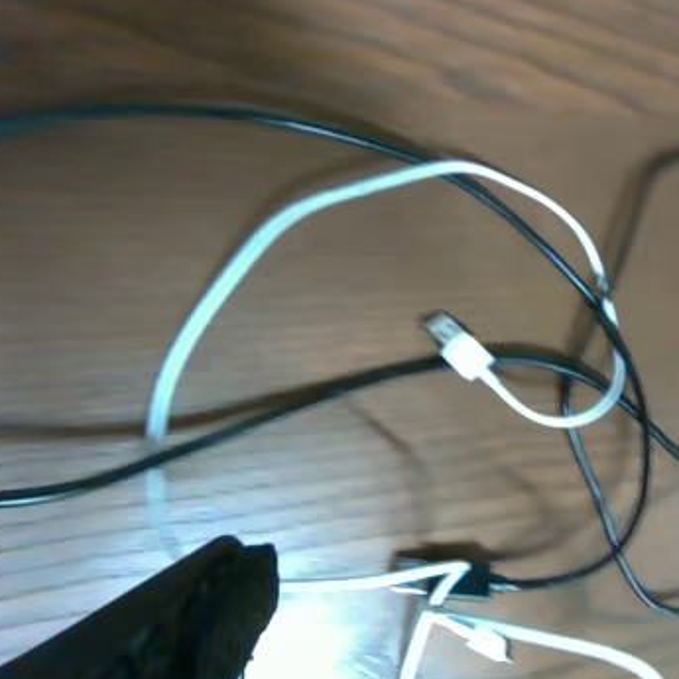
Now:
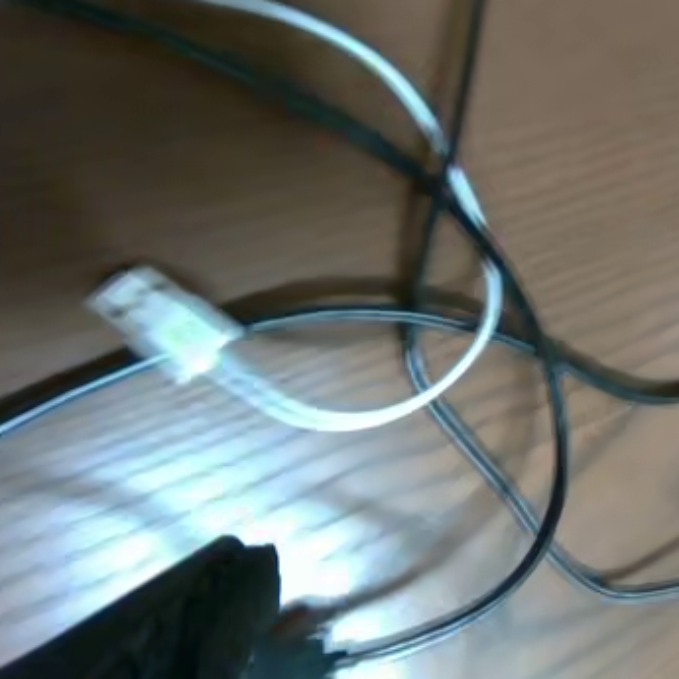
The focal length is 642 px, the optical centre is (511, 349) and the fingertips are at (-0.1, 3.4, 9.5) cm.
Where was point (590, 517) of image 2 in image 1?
[649, 546]
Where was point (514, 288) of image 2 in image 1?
[631, 371]
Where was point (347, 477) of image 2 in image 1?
[519, 467]
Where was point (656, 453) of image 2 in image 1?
out of view
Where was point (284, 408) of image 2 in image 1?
[513, 402]
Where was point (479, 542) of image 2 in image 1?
[580, 538]
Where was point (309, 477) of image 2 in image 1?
[499, 461]
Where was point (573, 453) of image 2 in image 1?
[645, 494]
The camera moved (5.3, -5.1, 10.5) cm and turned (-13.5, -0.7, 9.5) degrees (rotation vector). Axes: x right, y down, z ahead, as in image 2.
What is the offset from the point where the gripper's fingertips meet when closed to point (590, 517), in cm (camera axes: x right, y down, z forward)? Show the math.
Match in image 1: (649, 546)
Lens distortion: small
Corrected for the turn = (649, 546) rotated by (13.5, 0.7, -9.5) degrees = (669, 365)
Disparity in y = 365 - 517 = -152 px
Pixels from centre = 365 - 349 = 16 px
Depth = (focal length * move down - pixels from centre * move ahead) / disparity = (642 * (-5.1) - 16 * 10.5) / (-152) = (-3274.2 - 168) / (-152) = -3442.2 / (-152) = 22.6 cm
Right of the camera = (x - centre x) * depth / focal length = (590 - 511) * 22.6 / 642 = 2.8 cm
Down from the camera = (y - centre y) * depth / focal length = (517 - 349) * 22.6 / 642 = 5.9 cm
Offset = (right, down, depth) - fingertips = (2.8, 5.9, 22.6) - (-0.1, 3.4, 9.5) = (2.9, 2.5, 13.1) cm
If I closed now, would that point be between the fingertips? no
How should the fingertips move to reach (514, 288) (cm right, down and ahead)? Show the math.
Match in image 1: (631, 371)
Lens distortion: small
Corrected for the turn = (631, 371) rotated by (13.5, 0.7, -9.5) degrees = (631, 197)
Disparity in x = 631 - 514 = 117 px
Pixels from centre = 631 - 511 = 120 px
Depth = (focal length * move right - pixels from centre * move ahead) / disparity = (642 * 5.3 - 120 * 10.5) / 117 = (3402.6 - 1260) / 117 = 2142.6 / 117 = 18.3 cm
Right of the camera = (x - centre x) * depth / focal length = (514 - 511) * 18.3 / 642 = 0.1 cm
Down from the camera = (y - centre y) * depth / focal length = (288 - 349) * 18.3 / 642 = -1.7 cm
Offset = (right, down, depth) - fingertips = (0.1, -1.7, 18.3) - (-0.1, 3.4, 9.5) = (0.2, -5.1, 8.8) cm
If I closed now, would that point be between the fingertips? no
